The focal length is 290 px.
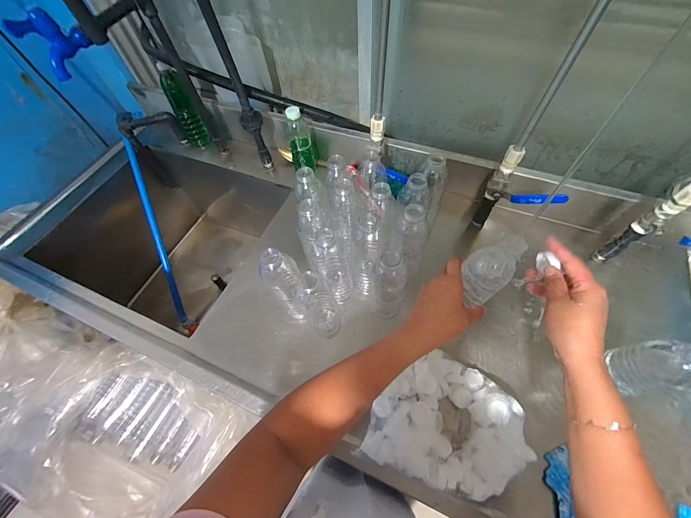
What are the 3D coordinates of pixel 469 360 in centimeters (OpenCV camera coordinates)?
(22.0, 18.1, 51.6)

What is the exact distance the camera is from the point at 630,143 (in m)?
0.557

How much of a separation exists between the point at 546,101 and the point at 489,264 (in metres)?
0.256

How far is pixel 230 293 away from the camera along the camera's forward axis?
1.995ft

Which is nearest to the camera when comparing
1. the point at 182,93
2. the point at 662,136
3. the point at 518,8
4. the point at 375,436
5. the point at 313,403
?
the point at 313,403

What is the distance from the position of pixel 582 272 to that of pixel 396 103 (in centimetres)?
55.0

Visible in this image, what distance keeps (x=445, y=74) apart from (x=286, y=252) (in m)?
0.690

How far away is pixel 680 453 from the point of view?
0.434 m

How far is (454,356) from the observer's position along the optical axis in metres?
0.517

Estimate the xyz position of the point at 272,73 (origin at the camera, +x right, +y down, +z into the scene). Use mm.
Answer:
(-202, -514, 806)

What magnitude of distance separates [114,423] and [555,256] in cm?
114.6

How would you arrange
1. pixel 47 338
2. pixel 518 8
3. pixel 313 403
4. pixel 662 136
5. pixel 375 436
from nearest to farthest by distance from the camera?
pixel 313 403 → pixel 375 436 → pixel 662 136 → pixel 518 8 → pixel 47 338

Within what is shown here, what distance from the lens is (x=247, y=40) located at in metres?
0.678

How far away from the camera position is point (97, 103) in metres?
0.945

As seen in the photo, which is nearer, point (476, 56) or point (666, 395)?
point (666, 395)

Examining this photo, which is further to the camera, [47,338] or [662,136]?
[47,338]

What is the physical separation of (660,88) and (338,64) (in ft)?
2.039

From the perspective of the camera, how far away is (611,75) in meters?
0.518

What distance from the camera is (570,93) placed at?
1.820ft

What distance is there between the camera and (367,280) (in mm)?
574

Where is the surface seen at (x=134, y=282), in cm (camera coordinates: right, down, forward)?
(-83.7, 9.4, 115.0)

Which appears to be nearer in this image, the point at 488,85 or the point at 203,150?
the point at 488,85

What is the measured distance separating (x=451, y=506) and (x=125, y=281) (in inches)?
49.05
